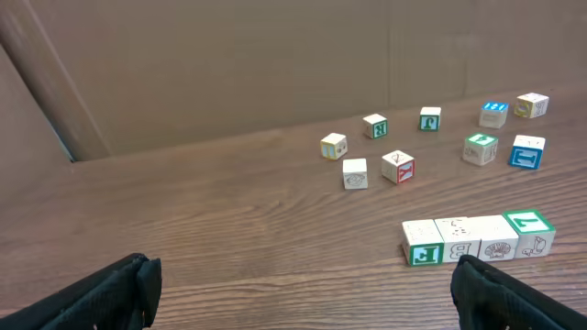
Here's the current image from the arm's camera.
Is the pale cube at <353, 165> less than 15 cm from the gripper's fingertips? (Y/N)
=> N
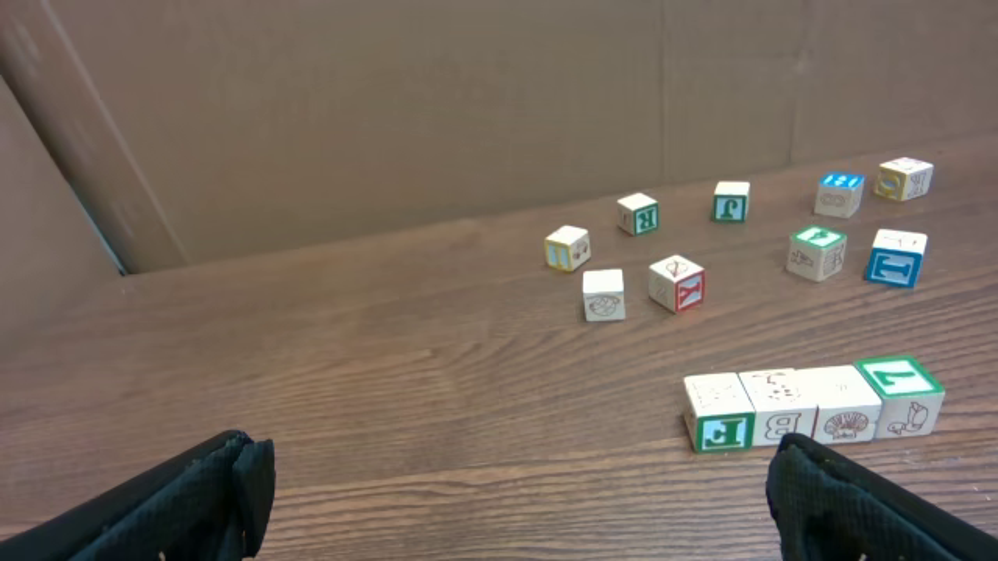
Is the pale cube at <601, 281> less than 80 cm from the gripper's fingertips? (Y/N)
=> Y
